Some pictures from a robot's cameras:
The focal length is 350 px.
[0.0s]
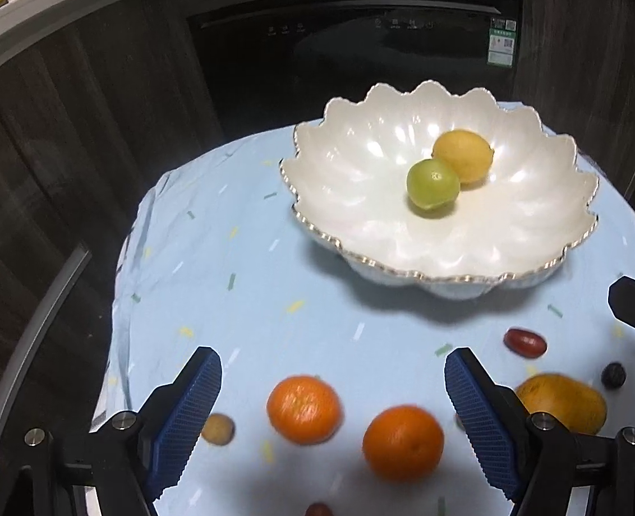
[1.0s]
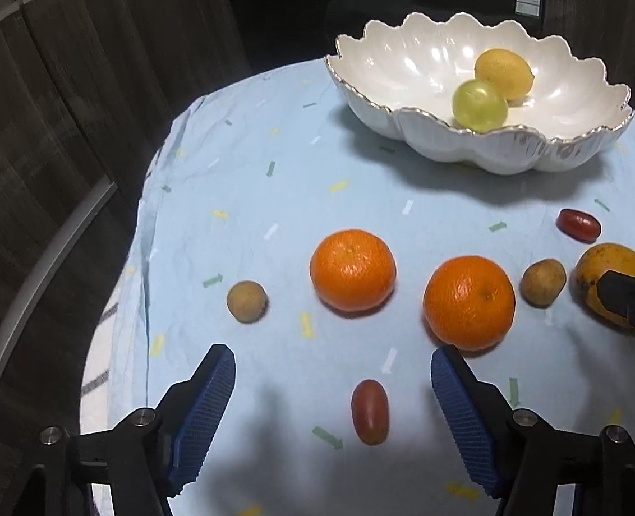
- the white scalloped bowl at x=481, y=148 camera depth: 0.188 m.
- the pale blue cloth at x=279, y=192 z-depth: 0.259 m.
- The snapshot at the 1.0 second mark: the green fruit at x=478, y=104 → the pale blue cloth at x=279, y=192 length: 0.179 m.
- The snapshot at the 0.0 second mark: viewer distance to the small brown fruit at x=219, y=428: 0.198 m.
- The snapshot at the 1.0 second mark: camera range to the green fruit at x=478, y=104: 0.243 m.
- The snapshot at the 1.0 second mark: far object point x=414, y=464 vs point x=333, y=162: Point x=333, y=162.
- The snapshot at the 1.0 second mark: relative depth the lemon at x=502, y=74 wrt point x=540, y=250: 0.063 m.
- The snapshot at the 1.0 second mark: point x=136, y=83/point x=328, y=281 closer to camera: Point x=328, y=281.
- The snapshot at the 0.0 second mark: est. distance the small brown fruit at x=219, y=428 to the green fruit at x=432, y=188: 0.244 m.
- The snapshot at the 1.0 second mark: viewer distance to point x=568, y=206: 0.205 m.
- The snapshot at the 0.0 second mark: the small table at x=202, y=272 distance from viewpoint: 0.304 m.
